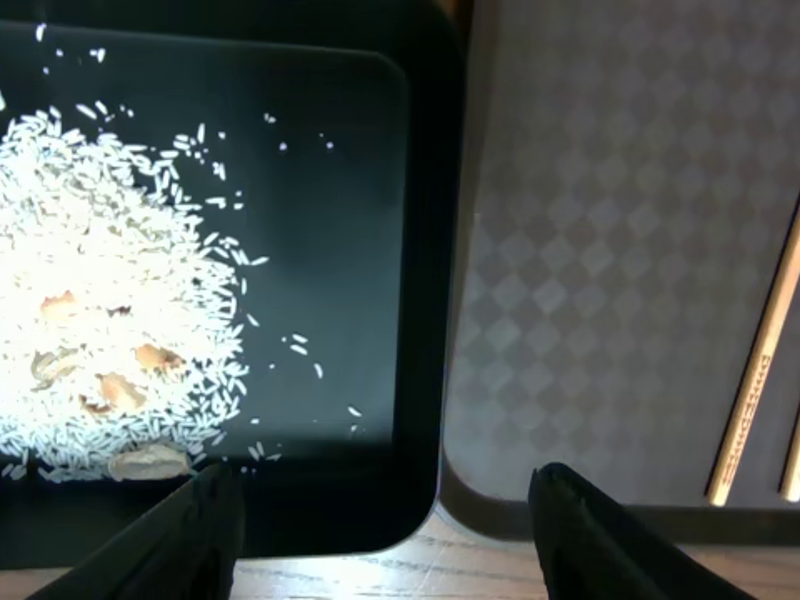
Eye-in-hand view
**Is the black tray seen at column 347, row 65 less than 300 mm from the gripper's fingertips? Answer yes or no.**
yes

